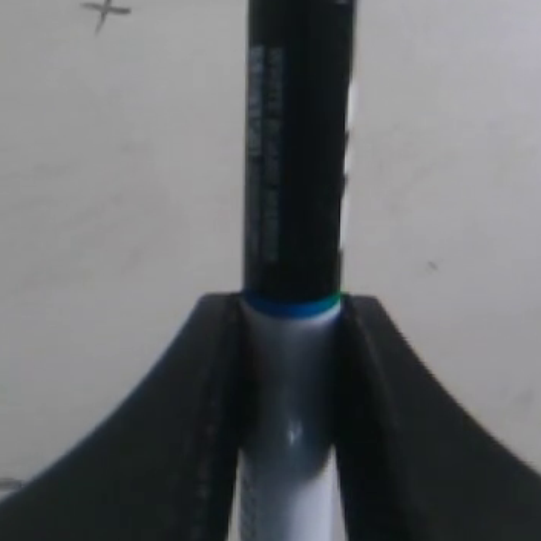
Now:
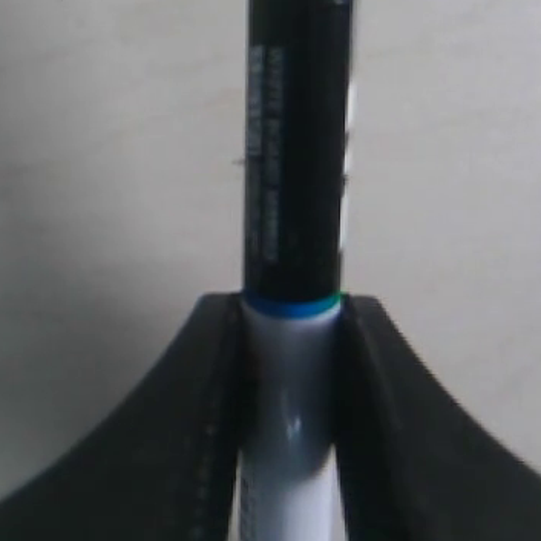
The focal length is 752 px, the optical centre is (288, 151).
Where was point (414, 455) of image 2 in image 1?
on the gripper
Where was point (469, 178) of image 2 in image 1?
hidden
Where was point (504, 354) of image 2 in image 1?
hidden
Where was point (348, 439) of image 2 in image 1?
on the gripper
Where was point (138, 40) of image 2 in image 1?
out of view
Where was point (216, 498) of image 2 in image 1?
on the gripper
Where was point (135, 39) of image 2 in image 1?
out of view
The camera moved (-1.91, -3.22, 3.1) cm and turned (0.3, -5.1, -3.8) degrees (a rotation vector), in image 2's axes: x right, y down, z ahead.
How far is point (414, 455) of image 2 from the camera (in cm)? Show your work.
Match in image 1: it moves with the camera, so can't triangulate
Estimated depth ≈ 7.4 cm
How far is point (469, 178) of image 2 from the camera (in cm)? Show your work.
Match in image 1: hidden, so can't triangulate
Estimated depth ≈ 14.4 cm
